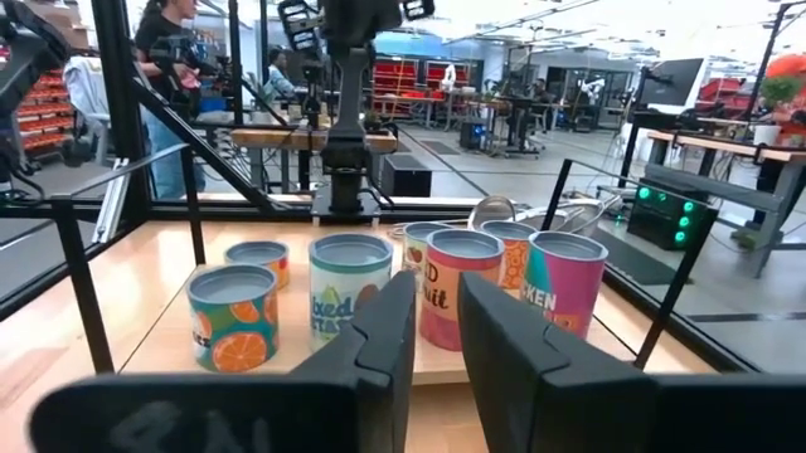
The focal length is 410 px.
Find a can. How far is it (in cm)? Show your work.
Pixel: (567, 256)
Opposite edges: (525, 273), (597, 290)
Size in the image = √((597 - 525)² + (290 - 273)²) = 74 px
Actual size ≈ 5.9 cm
Depth = focal length × actual size / size in the image = 410 × 5.9 / 74 = 32.7 cm
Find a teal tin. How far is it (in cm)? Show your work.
Pixel: (233, 290)
Opposite edges: (193, 320), (277, 316)
Size in the image = √((277 - 193)² + (320 - 316)²) = 84 px
Actual size ≈ 5.7 cm
Depth = focal length × actual size / size in the image = 410 × 5.7 / 84 = 27.8 cm
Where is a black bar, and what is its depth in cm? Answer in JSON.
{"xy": [77, 262], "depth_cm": 24.0}
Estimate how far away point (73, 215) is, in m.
0.234
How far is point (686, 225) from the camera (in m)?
2.983
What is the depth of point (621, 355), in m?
0.345
